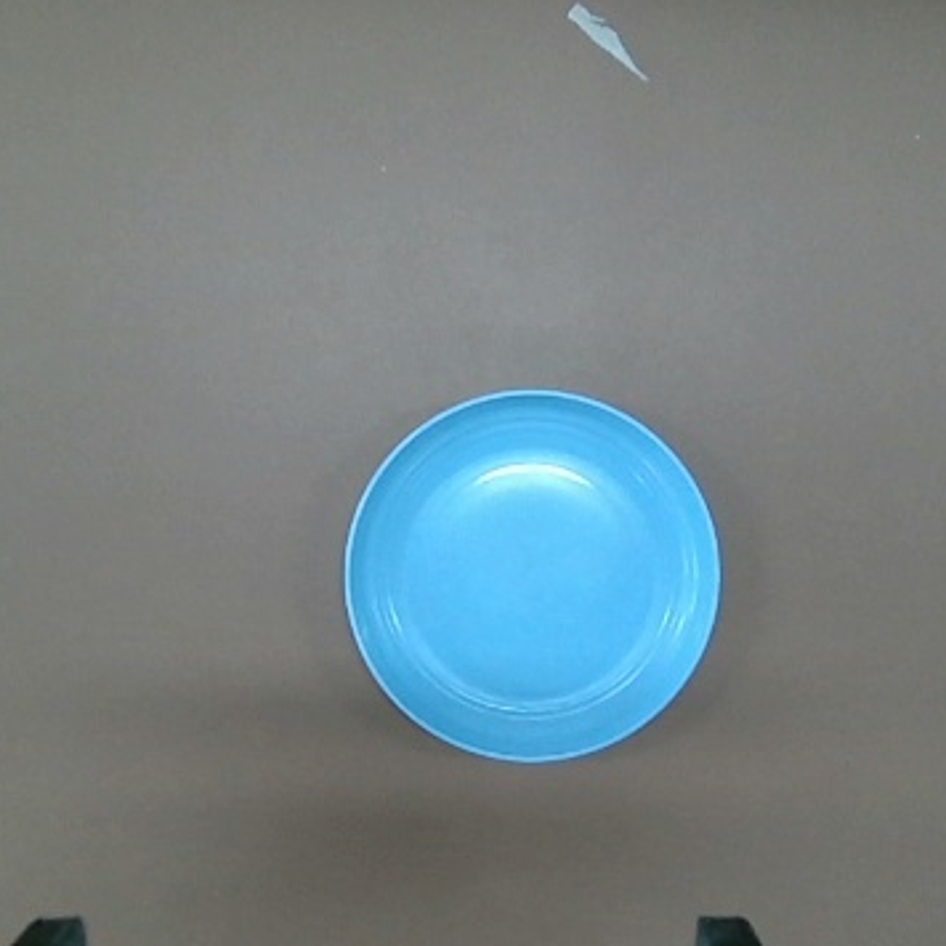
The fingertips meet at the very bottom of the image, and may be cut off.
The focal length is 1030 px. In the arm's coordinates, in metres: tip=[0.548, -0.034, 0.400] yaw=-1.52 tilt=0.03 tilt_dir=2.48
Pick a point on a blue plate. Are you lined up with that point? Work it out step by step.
Blue plate: pixel (532, 551)
Spot straight below the gripper: (457, 583)
Error right in the picture ≈ 0.041 m
Error up in the picture ≈ 0.016 m
Picture right, in the arm's axes = (cos(yaw), sin(yaw)) = (cos(-1.52), sin(-1.52)) = (0.051, -0.999)
Picture up, in the arm's axes = (-sin(yaw), cos(yaw)) = (0.999, 0.051)
Move = error right × picture right + error up × picture up = 0.041 × (0.051, -0.999) + 0.016 × (0.999, 0.051) = (0.018, -0.040) m
New position = tip + move = (0.548, -0.034) + (0.018, -0.040) = (0.566, -0.074) m
Length of the move = √(0.018² + (-0.040)²) = 0.044 m
Lined up (within 0.02 m)? 0.044 ≥ 0.02, so no
